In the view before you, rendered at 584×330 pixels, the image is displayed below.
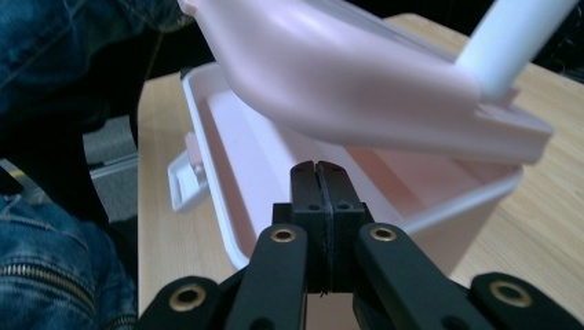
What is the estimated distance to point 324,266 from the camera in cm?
8.0

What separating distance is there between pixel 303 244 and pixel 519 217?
29.8 centimetres

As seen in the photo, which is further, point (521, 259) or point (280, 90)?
point (521, 259)

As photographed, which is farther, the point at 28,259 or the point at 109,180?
the point at 109,180

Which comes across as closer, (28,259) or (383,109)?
(383,109)

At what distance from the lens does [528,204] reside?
0.29 meters

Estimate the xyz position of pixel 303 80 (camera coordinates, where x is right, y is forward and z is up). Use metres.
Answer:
(0.003, 0.072, 0.020)

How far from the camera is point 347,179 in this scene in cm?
9.4

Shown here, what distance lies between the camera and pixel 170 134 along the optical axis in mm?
427

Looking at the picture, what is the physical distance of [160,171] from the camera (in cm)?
37.1

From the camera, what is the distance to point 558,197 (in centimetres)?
28.8

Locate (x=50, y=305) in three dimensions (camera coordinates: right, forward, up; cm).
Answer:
(-17.2, 21.2, -10.1)

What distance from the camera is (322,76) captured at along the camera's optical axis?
7.0cm

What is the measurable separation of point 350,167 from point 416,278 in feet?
0.47

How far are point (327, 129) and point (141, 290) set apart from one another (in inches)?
10.36

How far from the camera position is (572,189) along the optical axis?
29.3cm

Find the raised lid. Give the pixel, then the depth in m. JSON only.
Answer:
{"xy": [331, 76], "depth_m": 0.070}

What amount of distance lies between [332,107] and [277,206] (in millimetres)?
36
